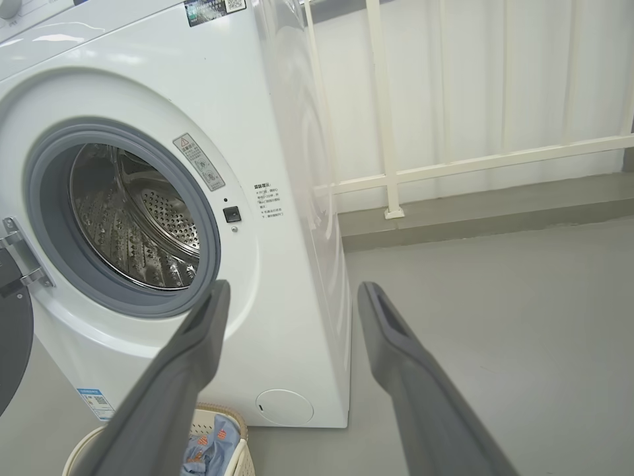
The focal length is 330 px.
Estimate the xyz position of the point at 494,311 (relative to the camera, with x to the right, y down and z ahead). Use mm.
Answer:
(438, 182, 847)

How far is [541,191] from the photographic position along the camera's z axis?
1256 mm

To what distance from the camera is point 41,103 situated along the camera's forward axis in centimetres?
39.2

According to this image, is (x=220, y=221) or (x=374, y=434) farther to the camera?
(x=374, y=434)

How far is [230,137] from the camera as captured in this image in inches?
14.79

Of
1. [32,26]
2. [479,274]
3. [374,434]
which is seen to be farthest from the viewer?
[479,274]

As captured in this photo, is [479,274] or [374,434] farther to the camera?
[479,274]

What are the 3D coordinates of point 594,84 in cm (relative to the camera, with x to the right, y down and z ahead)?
(84.5, -46.7, 103.6)

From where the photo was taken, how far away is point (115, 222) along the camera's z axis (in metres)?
0.657

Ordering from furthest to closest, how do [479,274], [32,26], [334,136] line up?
[334,136], [479,274], [32,26]

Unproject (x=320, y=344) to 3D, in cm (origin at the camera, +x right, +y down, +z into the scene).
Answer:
(0.4, 16.3, 50.2)

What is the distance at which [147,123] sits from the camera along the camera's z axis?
392 mm

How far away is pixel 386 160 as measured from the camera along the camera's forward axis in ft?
3.824

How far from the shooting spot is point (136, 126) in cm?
39.5

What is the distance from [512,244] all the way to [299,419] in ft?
2.965

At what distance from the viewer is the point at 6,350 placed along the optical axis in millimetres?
468

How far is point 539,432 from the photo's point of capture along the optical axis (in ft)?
1.841

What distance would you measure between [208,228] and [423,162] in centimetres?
98.0

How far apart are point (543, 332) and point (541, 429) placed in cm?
25.2

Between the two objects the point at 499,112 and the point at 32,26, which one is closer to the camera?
the point at 32,26

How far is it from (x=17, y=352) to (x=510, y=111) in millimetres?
1425

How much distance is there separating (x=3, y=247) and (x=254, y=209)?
43.3cm

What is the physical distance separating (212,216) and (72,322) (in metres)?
0.372
